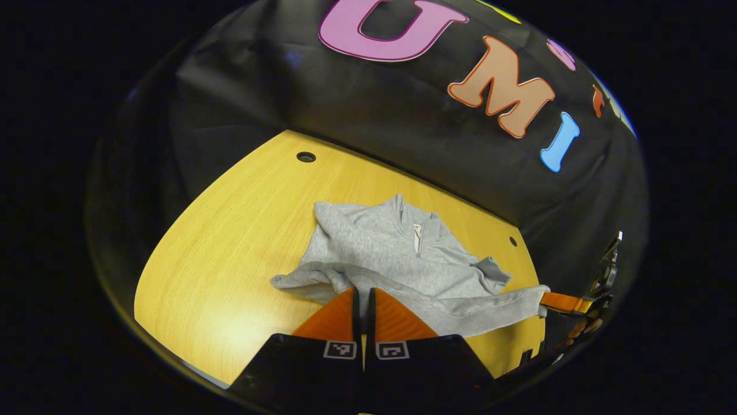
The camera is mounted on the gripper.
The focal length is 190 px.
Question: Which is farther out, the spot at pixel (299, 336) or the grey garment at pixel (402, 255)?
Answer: grey garment at pixel (402, 255)

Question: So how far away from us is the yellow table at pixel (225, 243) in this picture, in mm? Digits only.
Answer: 238

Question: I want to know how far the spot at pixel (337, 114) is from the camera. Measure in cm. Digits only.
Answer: 40.9

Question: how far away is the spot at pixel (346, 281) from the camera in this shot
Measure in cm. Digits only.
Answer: 15.3

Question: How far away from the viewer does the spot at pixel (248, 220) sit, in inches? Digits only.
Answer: 11.2

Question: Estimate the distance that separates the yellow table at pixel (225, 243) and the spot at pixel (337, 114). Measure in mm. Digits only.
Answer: 396

